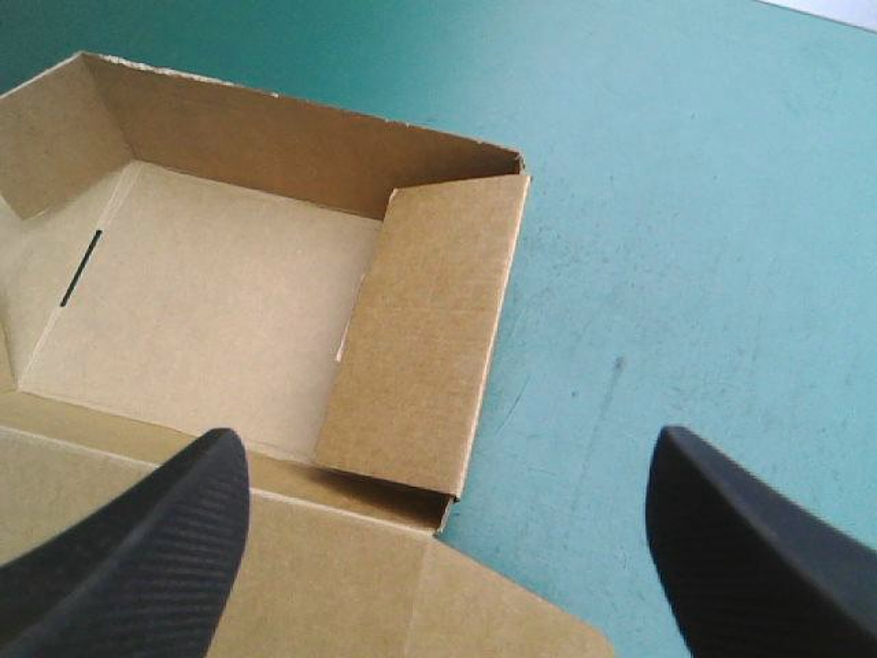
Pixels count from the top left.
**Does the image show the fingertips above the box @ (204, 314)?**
no

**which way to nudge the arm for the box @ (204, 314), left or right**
left

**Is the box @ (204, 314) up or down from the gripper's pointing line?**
down

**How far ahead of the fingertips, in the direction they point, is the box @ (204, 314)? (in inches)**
approximately 12.2 in

